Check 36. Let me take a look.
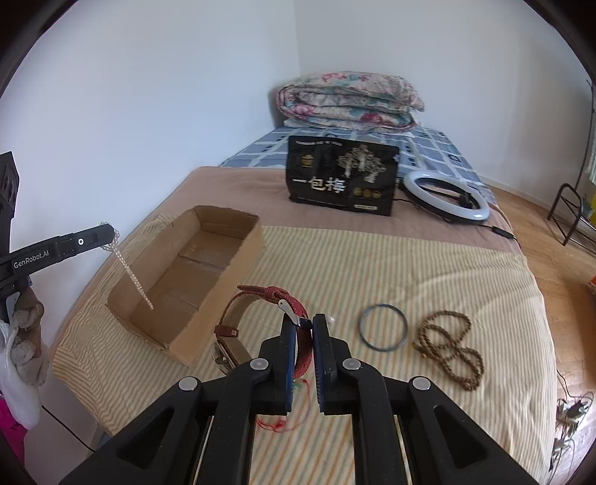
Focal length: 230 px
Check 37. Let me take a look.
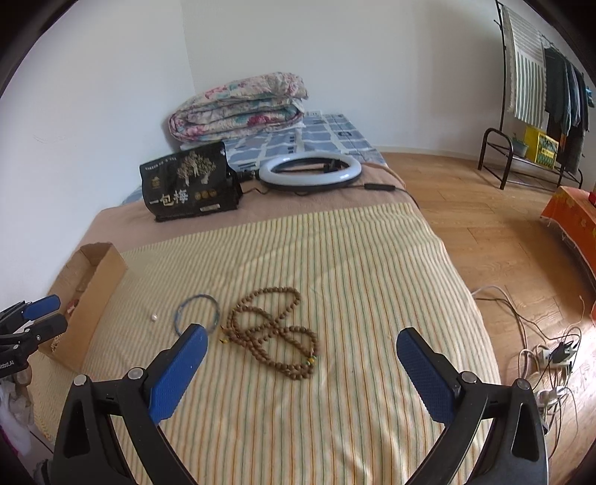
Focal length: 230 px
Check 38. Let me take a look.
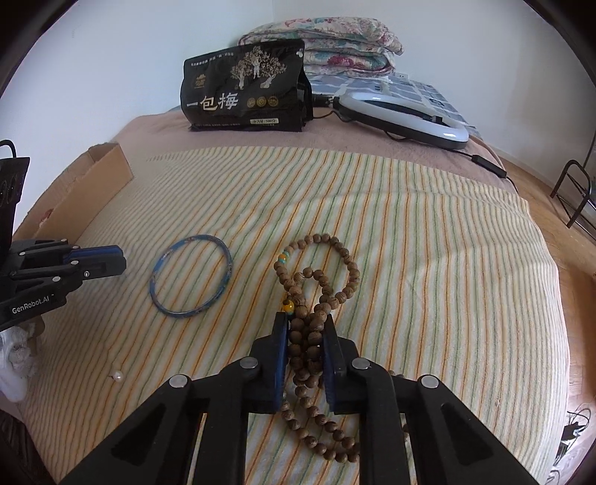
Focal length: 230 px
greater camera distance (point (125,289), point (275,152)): Point (275,152)
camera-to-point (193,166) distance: 25 centimeters
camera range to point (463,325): 12 centimeters
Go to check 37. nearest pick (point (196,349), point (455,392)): Point (455,392)
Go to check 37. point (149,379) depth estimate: 6 centimeters
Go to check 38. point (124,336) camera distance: 13 centimeters
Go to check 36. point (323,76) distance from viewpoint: 86 centimeters
